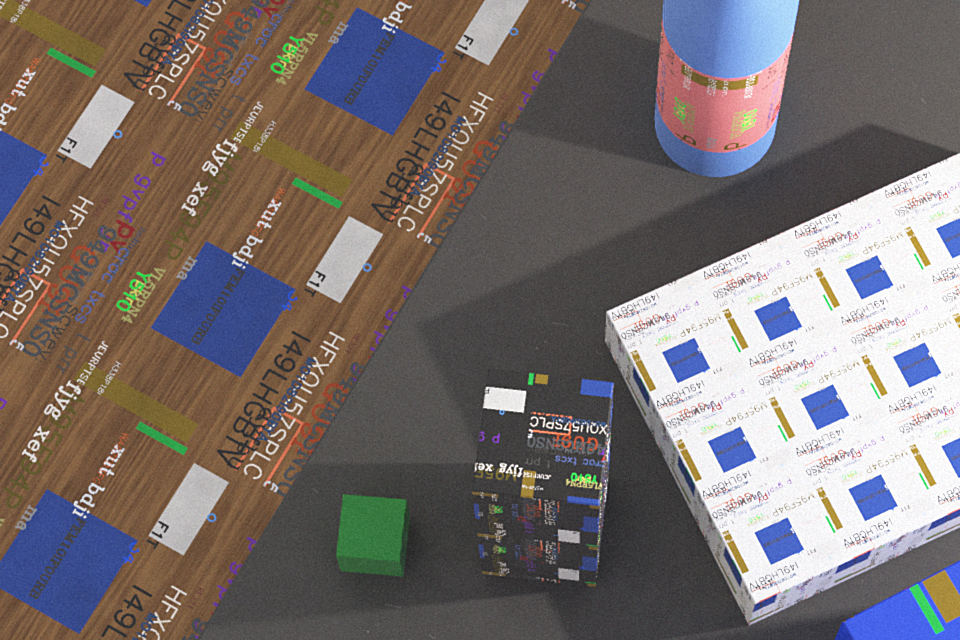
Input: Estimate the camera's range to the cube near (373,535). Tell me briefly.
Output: Roughly 1.59 metres.
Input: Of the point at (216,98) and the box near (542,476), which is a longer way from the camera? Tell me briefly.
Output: My answer is the point at (216,98).
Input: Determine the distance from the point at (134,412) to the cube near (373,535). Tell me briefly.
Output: ~0.80 metres
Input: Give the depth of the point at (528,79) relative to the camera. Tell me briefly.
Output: It's about 2.45 metres away.
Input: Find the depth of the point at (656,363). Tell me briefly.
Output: The camera is 1.60 metres from the point at (656,363).
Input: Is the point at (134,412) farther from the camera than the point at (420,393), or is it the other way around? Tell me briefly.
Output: The point at (134,412), it's more distant.
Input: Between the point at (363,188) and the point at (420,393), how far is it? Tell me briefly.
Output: approx 0.78 metres
